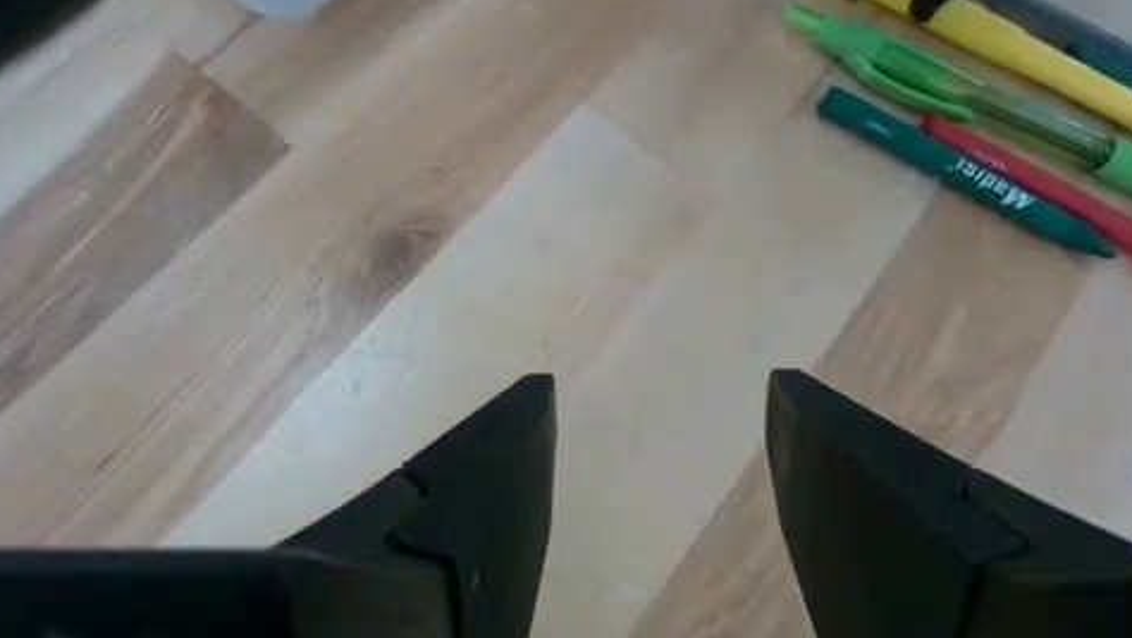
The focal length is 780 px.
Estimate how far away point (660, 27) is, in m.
0.212
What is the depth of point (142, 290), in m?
0.170
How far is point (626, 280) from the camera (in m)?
0.188
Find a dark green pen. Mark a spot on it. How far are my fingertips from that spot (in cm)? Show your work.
Where the fingertips would meet: pixel (667, 409), depth: about 11.0 cm
Dark green pen: pixel (846, 108), depth: about 20.7 cm
Ahead = object depth - fingertip depth = 20.7 - 11.0 = 9.7 cm
Right of the fingertips: about 5.7 cm
Down from the fingertips: about -6.4 cm
Straight-line distance = sqrt(ahead^2 + right^2 + down^2) = sqrt(9.7^2 + 5.7^2 + (-6.4)^2) = 12.9 cm
